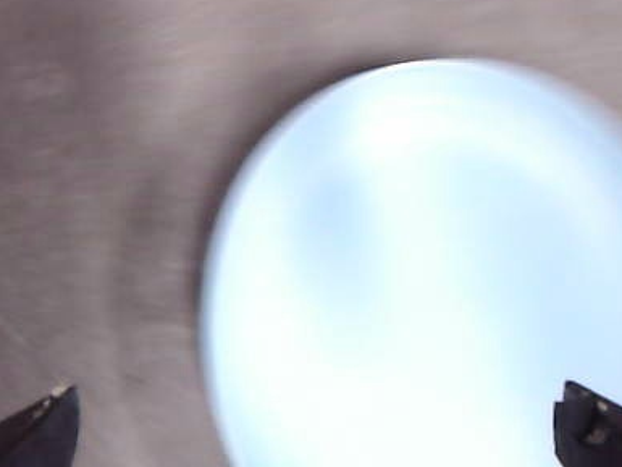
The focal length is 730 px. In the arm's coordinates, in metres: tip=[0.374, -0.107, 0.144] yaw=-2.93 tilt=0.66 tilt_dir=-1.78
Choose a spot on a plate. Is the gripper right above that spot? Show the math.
Plate: at (448, 239)
Spot straight below the gripper: (216, 421)
Offset right in the picture ≈ 0.094 m
Offset up in the picture ≈ 0.071 m
Picture right, in the arm's axes = (cos(yaw), sin(yaw)) = (cos(-2.93), sin(-2.93)) = (-0.978, -0.210)
Picture up, in the arm's axes = (-sin(yaw), cos(yaw)) = (0.210, -0.978)
Move = offset right × picture right + offset up × picture up = 0.094 × (-0.978, -0.210) + 0.071 × (0.210, -0.978) = (-0.077, -0.089) m
Target = tip + move = (0.374, -0.107) + (-0.077, -0.089) = (0.297, -0.196) m
Length of the move = √((-0.077)² + (-0.089)²) = 0.118 m
Lined up (within 0.02 m)? 0.118 ≥ 0.02, so no
